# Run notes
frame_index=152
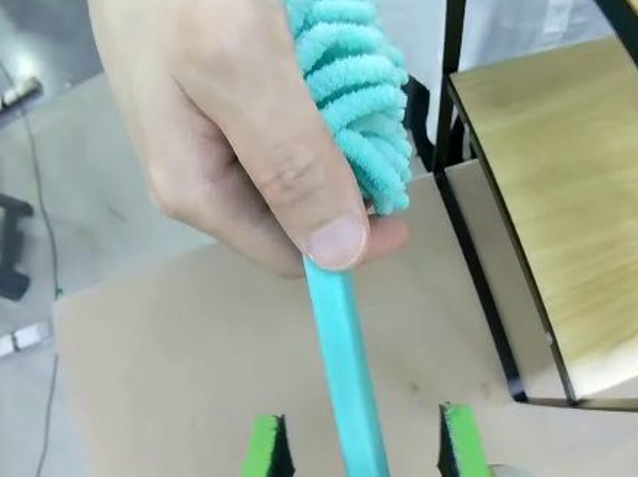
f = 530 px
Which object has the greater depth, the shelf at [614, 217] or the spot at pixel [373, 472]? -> shelf at [614, 217]
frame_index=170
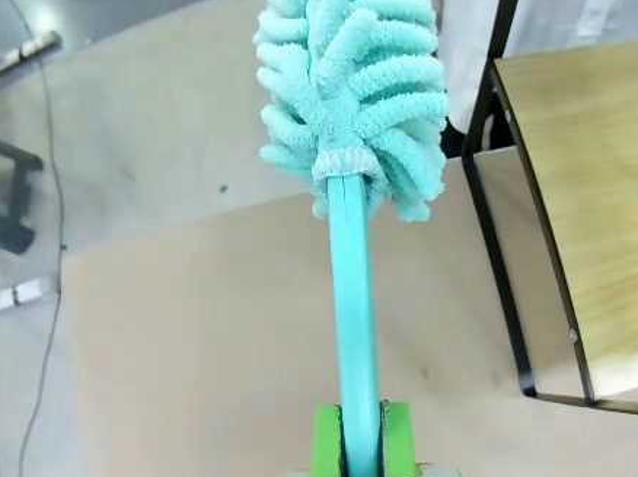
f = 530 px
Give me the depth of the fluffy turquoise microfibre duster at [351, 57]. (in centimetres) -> 13.1
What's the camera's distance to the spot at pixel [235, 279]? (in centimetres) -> 45.7
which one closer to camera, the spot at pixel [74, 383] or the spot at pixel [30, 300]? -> spot at pixel [74, 383]
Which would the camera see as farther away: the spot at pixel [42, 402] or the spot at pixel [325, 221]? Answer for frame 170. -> spot at pixel [42, 402]
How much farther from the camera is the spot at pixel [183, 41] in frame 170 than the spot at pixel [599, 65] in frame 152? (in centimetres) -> 142.0
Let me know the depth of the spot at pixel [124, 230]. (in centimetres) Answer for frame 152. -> 157.8
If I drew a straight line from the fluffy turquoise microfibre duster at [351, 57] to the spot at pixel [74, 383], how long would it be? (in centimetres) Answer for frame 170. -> 44.8
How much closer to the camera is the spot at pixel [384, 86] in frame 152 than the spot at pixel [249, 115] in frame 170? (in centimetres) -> 143.9
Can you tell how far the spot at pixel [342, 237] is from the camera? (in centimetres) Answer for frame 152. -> 12.2
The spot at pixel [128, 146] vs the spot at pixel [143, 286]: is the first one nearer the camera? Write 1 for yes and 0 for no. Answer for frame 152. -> 0
